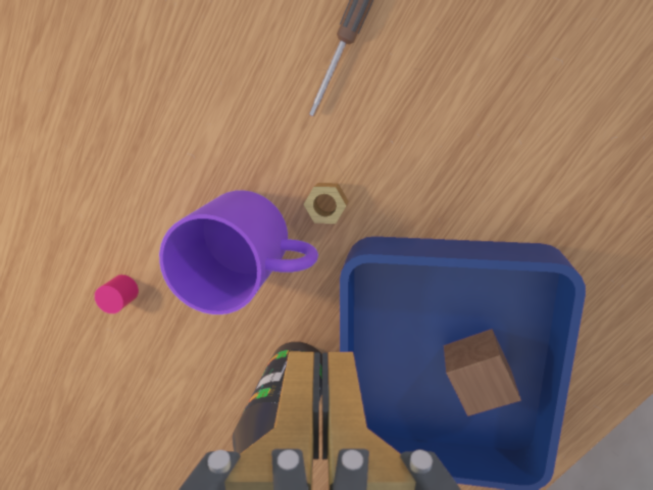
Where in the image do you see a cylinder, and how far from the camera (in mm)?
[116, 294], 466 mm

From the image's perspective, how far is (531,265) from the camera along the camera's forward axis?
0.368 meters

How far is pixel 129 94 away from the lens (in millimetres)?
428

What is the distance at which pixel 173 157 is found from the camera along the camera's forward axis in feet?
1.446

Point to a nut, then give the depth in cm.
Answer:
[323, 214], 42.1 cm

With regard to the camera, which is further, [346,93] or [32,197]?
[32,197]

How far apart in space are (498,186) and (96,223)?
379mm

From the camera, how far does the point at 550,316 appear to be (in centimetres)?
42.4

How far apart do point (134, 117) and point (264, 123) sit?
0.401 ft

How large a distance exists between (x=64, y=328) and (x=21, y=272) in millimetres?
74

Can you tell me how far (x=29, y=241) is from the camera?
499 millimetres

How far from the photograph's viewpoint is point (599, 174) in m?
0.382

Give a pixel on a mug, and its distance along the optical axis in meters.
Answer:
(223, 256), 0.460 meters

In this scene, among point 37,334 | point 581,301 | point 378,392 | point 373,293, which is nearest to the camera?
point 581,301

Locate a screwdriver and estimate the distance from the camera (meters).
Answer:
[345, 37], 0.367 meters

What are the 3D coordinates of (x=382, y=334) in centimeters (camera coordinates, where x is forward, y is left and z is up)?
(45.9, -5.3, -8.5)

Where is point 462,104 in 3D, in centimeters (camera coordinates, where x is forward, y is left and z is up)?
(38.3, -10.8, 11.2)

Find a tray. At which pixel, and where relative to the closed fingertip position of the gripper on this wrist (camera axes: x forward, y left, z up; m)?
(446, 310), offset (0.297, -0.111, -0.021)

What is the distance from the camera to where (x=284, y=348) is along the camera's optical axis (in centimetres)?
47.3

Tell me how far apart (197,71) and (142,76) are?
0.052m

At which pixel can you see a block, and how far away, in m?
(480, 373), 0.402 m

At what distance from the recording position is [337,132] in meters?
0.407

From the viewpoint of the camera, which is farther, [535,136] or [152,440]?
[152,440]
